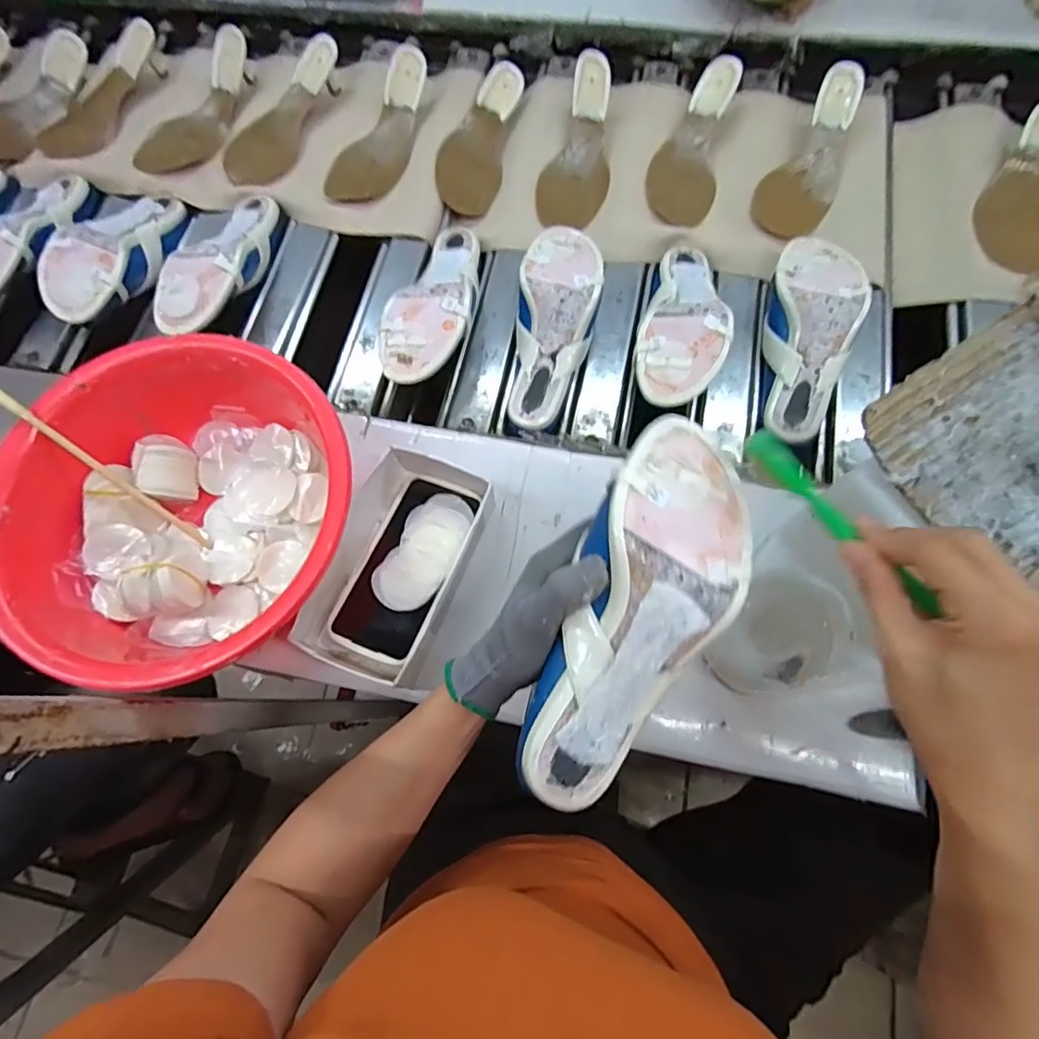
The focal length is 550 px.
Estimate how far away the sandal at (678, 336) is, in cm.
57.6
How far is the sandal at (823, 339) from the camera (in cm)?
56.2
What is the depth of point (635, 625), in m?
0.288
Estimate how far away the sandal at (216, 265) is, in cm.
63.0
